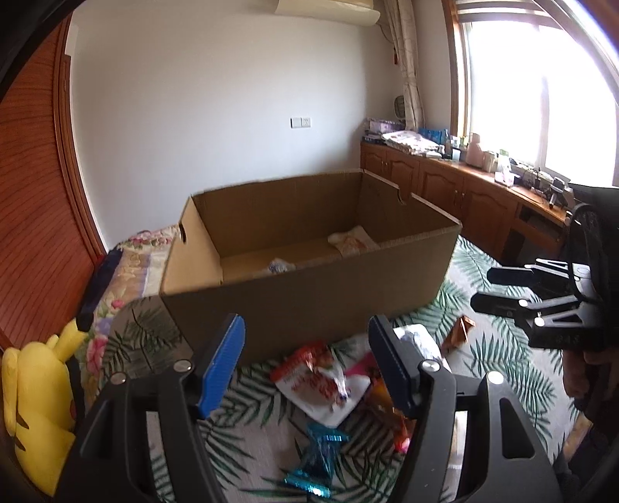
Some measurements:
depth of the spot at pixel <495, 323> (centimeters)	25
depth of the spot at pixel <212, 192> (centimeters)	34
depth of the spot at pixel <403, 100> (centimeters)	175
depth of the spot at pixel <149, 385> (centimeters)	6
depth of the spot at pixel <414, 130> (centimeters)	165
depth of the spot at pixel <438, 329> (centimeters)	26
